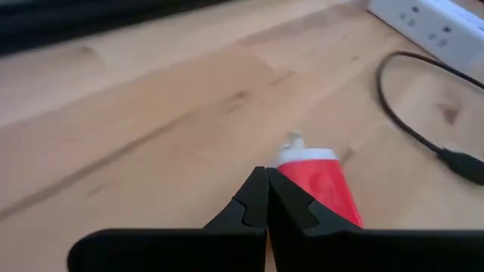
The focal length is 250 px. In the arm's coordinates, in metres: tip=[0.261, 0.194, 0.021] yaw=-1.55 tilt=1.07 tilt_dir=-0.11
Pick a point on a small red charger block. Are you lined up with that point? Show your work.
Small red charger block: pixel (321, 188)
Spot straight below the gripper: (253, 203)
Gap right in the image ~ 0.022 m
Gap up in the image ~ -0.004 m
Image right, in the arm's axes = (cos(yaw), sin(yaw)) = (cos(-1.55), sin(-1.55)) = (0.021, -1.000)
Image up, in the arm's axes = (-sin(yaw), cos(yaw)) = (1.000, 0.021)
Move = gap right * image right + gap up * image up = 0.022 * (0.021, -1.000) + (-0.004) * (1.000, 0.021) = (-0.004, -0.022) m
New position = tip + move = (0.261, 0.194) + (-0.004, -0.022) = (0.257, 0.172) m
Length of the move = sqrt((-0.004)**2 + (-0.022)**2) = 0.022 m
Lined up (within 0.02 m)? 0.022 >= 0.02, so no
